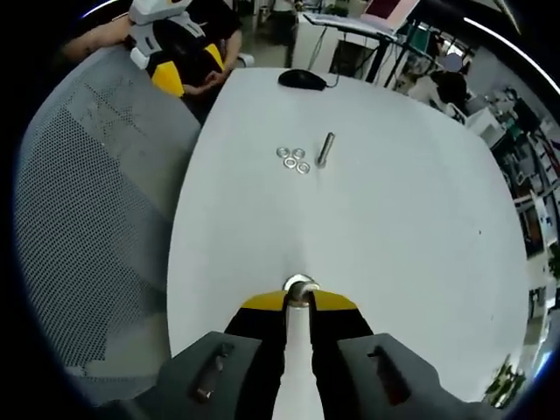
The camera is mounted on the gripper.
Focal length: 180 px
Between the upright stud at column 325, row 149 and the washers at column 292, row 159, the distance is 55 mm.
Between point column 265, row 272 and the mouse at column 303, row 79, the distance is 413 mm.
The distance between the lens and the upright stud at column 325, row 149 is 240 mm.
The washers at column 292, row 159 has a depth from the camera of 270 mm.
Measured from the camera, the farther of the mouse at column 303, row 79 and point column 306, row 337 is the mouse at column 303, row 79.
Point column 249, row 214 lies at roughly 226 mm from the camera.
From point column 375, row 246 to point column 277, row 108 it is 300 mm.
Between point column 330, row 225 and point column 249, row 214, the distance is 102 mm.
